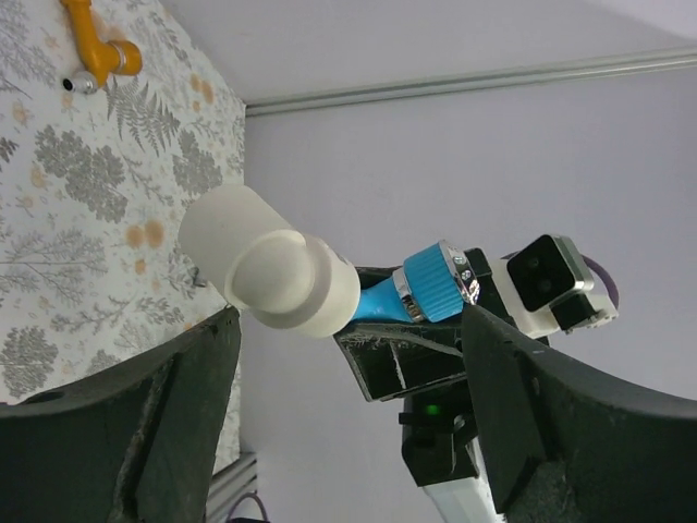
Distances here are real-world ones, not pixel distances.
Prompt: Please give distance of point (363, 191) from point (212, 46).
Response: 14.8 inches

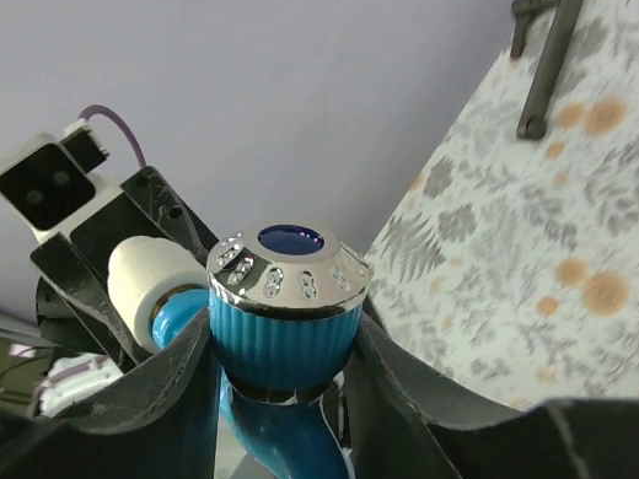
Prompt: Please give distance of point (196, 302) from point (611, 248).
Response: 16.3 inches

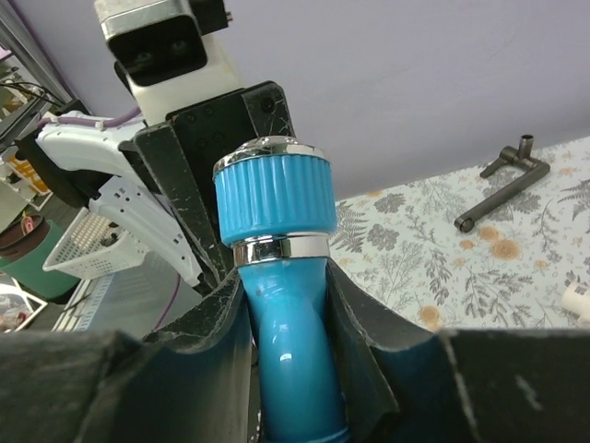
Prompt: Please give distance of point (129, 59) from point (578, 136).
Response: 33.6 inches

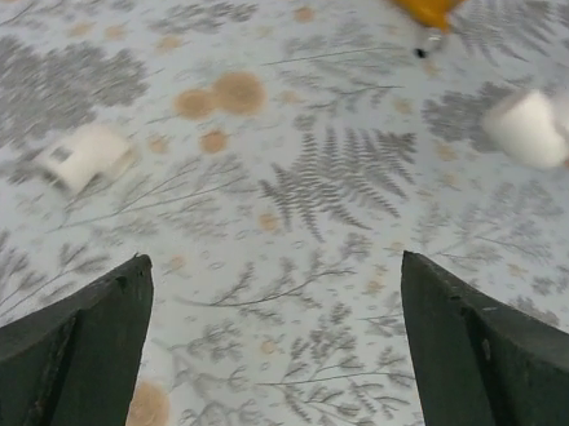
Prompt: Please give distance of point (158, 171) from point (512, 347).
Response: 13.6 inches

